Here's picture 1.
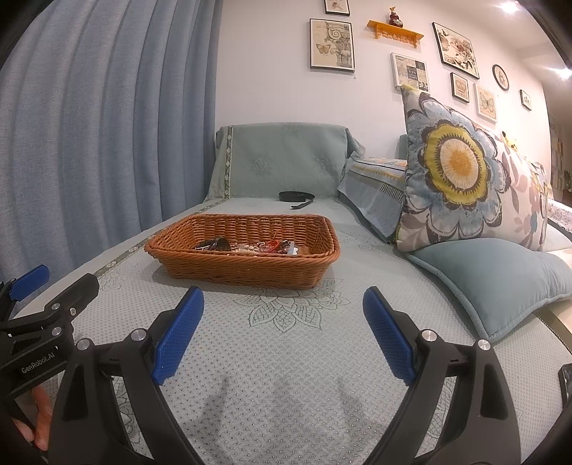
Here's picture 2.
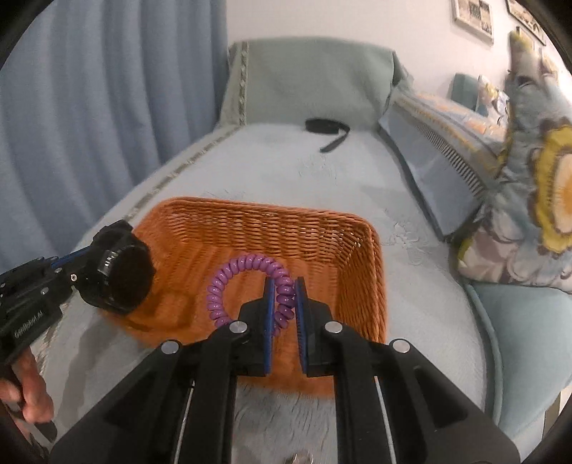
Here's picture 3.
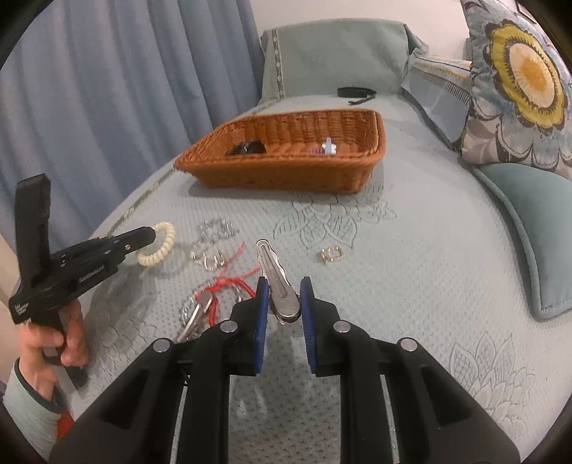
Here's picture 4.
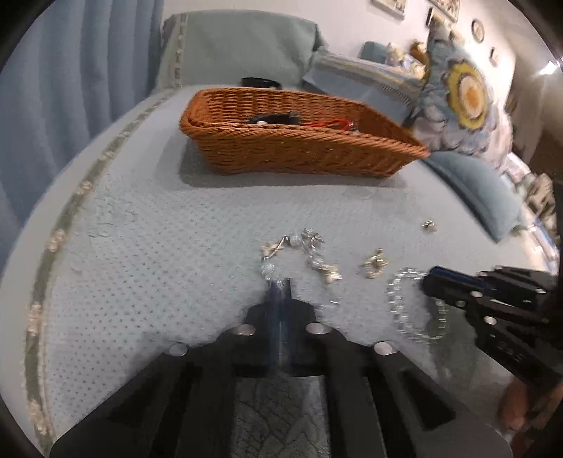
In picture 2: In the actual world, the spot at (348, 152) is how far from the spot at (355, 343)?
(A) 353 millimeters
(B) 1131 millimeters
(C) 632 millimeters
C
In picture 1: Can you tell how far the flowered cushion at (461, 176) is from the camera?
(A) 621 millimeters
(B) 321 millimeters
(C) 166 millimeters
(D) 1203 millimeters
B
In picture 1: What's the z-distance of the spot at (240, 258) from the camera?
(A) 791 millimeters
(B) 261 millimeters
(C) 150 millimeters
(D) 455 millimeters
B
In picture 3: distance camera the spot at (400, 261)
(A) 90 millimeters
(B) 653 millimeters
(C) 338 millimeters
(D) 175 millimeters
D
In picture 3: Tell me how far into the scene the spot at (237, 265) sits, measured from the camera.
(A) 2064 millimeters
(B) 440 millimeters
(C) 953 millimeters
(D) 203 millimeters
D
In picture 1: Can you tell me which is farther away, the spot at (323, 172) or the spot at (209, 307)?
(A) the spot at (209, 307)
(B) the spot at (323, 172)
B
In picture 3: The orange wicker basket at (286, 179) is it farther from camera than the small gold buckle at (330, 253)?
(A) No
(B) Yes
B
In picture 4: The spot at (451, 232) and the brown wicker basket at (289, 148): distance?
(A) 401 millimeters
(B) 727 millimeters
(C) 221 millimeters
C
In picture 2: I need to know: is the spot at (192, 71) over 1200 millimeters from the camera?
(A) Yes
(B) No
B
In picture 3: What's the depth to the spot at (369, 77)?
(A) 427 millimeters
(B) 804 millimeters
B
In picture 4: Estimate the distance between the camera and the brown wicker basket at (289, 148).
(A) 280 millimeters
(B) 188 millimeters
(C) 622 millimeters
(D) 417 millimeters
B
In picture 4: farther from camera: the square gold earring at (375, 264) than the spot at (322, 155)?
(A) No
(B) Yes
A
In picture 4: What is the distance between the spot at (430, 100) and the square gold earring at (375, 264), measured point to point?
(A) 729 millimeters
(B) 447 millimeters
B
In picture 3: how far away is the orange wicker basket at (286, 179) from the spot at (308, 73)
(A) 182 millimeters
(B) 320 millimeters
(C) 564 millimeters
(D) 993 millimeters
D
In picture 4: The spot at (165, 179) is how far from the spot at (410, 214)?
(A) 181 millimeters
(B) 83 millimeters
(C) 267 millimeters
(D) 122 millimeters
C
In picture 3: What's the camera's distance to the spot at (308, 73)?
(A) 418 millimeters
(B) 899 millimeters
B
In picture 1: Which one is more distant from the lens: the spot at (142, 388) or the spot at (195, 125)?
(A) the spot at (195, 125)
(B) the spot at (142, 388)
A
